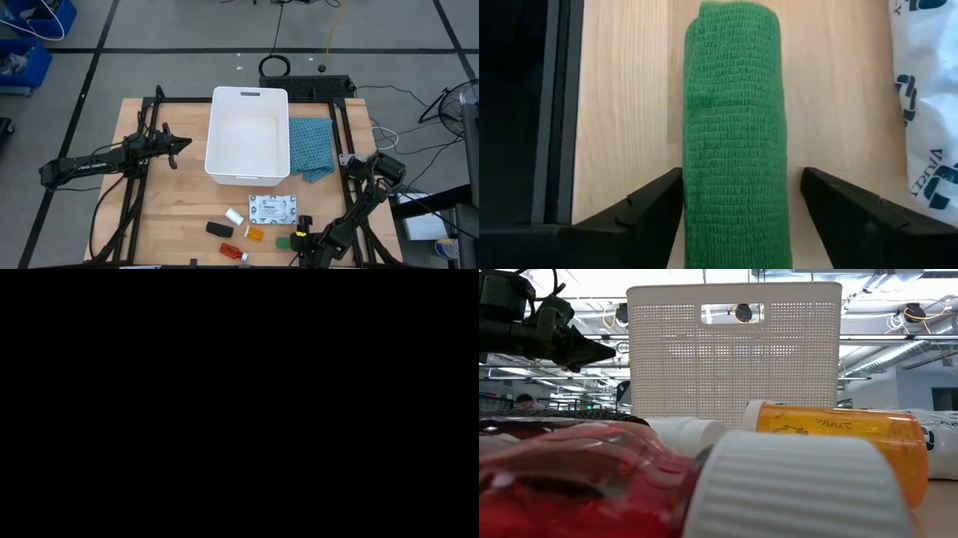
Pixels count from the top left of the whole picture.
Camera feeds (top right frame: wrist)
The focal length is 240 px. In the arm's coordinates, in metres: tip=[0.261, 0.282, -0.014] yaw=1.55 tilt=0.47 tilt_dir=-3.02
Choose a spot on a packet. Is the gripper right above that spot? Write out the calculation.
Packet: at (928, 104)
Where the gripper would land: (743, 176)
Error right in the image ~ 0.062 m
Error up in the image ~ 0.026 m
Image right, in the arm's axes = (cos(yaw), sin(yaw)) = (cos(1.55), sin(1.55)) = (0.021, 1.000)
Image up, in the arm's axes = (-sin(yaw), cos(yaw)) = (-1.000, 0.021)
Move = error right * image right + error up * image up = 0.062 * (0.021, 1.000) + 0.026 * (-1.000, 0.021) = (-0.025, 0.063) m
Goal = tip + move = (0.261, 0.282) + (-0.025, 0.063) = (0.236, 0.345) m
Distance to move = sqrt((-0.025)**2 + 0.063**2) = 0.068 m
Lined up (within 0.02 m)? 0.068 >= 0.02, so no
